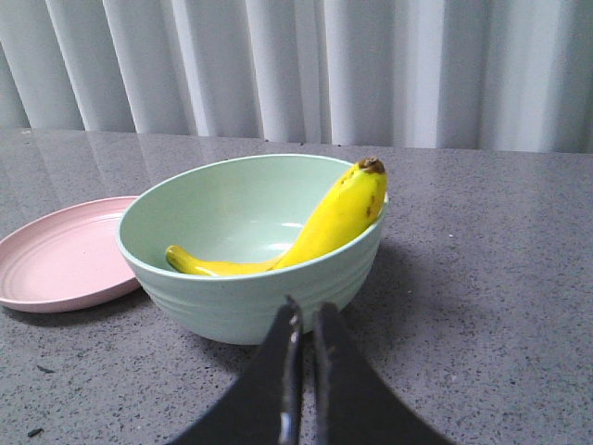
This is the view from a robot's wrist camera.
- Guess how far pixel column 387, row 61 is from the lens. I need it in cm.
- 65.9 centimetres
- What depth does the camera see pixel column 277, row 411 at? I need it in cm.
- 7.1 centimetres
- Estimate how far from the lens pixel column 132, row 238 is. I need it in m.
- 0.337 metres
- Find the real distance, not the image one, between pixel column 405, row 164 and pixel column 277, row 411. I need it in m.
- 0.582 metres
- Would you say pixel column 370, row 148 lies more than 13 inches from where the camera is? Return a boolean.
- true
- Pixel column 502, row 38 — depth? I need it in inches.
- 23.3 inches
